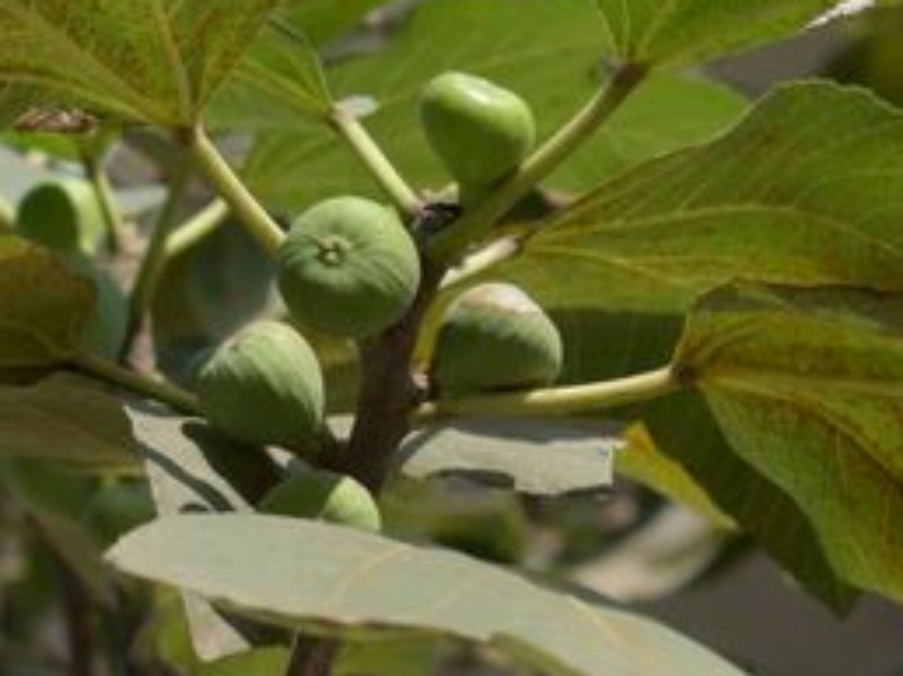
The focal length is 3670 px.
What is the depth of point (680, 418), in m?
0.923
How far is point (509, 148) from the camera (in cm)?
82.4
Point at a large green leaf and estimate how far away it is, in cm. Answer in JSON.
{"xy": [593, 656], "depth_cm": 65.8}
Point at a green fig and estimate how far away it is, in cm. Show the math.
Pixel: (348, 267)
Edge pixels: (278, 274), (414, 260)
Span in pixels = sqrt((414 - 278)^2 + (274 - 260)^2) = 137 px
Real span: about 3.0 cm
Depth = focal length * real span / span in pixels = 3670 * 3.0 / 137 = 80.4 cm
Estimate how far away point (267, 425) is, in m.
0.806
